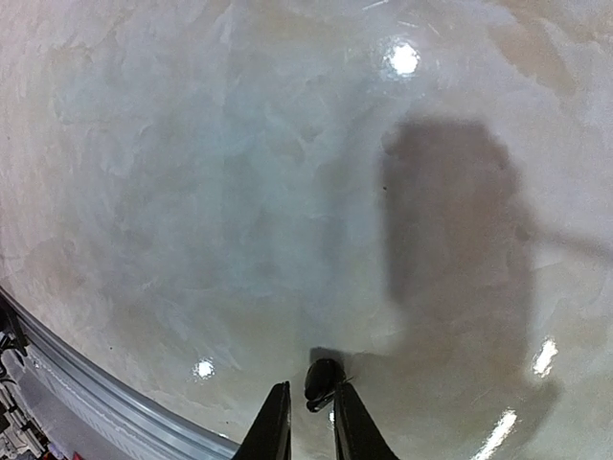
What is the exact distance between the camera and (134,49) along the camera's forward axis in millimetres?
105

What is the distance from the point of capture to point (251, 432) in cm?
6.5

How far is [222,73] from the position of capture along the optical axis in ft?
0.317

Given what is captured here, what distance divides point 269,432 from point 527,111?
10.4 centimetres

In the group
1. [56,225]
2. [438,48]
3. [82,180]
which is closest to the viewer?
[438,48]

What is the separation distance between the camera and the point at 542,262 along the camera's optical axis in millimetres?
80

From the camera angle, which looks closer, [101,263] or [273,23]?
[273,23]

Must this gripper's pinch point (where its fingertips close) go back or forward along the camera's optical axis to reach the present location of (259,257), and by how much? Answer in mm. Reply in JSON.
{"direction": "forward", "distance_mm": 19}

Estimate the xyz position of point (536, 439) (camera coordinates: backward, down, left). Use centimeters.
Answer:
(-9.5, 9.0, -9.8)

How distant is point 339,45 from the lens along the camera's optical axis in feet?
0.270

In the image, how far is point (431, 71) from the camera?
0.251ft

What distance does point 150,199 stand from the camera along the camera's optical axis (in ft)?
0.404

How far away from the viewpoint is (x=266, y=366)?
12.8 centimetres

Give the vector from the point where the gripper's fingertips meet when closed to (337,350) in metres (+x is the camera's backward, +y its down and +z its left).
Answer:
(-0.020, -0.009, -0.010)

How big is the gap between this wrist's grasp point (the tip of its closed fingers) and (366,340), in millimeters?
28

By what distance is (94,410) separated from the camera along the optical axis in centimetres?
23.7

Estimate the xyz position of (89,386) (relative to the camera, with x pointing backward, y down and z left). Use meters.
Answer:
(-0.220, 0.139, 0.192)

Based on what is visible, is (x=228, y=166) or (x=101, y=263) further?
(x=101, y=263)

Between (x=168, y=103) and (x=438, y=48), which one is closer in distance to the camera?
(x=438, y=48)

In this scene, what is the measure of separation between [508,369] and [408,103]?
9.4cm

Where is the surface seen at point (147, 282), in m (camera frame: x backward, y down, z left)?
(-0.139, 0.025, 0.075)

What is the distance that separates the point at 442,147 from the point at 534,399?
10.0 cm

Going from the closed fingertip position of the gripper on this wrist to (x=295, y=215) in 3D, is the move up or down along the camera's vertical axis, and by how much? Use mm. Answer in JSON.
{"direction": "up", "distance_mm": 57}

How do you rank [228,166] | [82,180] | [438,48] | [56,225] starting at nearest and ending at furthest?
[438,48] < [228,166] < [82,180] < [56,225]

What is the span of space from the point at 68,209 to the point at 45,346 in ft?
0.672

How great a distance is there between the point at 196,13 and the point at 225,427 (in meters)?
0.198

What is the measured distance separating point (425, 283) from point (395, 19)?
0.077 meters
